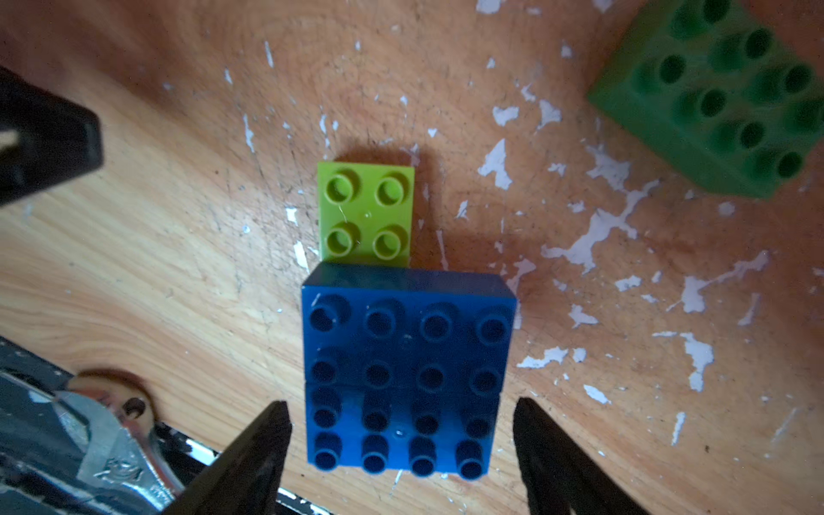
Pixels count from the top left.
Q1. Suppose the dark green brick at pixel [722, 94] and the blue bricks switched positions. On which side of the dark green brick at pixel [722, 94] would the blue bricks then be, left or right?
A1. right

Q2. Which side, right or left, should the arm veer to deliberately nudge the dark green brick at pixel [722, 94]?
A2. right

